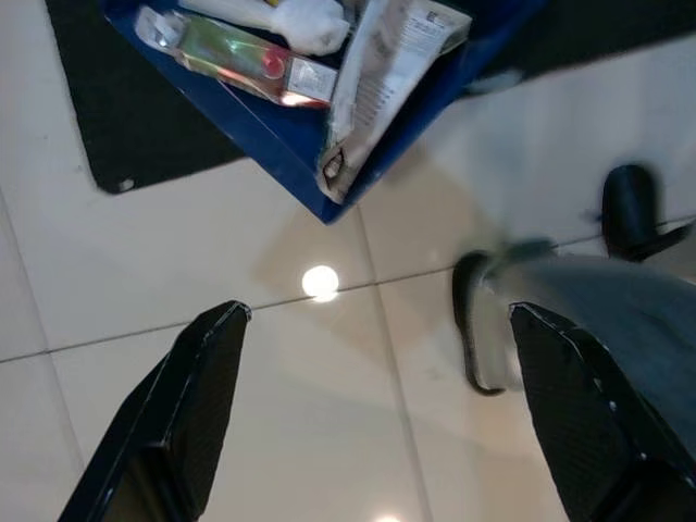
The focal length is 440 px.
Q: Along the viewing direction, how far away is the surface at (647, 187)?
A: The distance between the lens and the surface at (647, 187) is 583 millimetres.
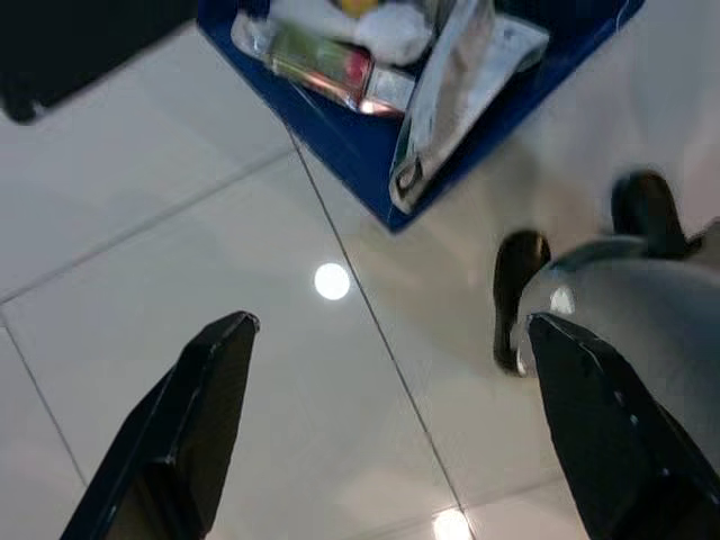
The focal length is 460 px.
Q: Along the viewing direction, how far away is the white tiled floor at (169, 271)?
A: The distance between the lens and the white tiled floor at (169, 271) is 697 millimetres.
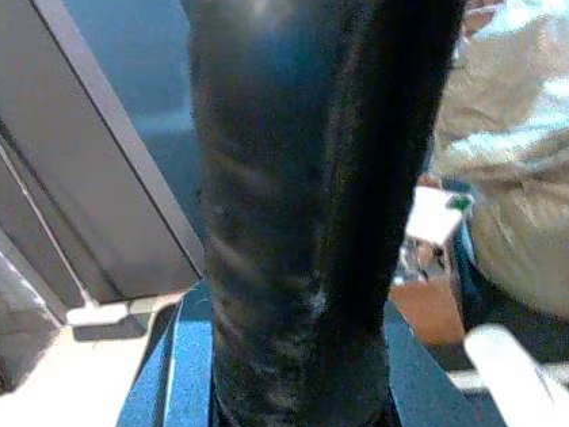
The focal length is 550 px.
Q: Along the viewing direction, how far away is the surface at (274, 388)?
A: The distance between the lens and the surface at (274, 388) is 61 millimetres.
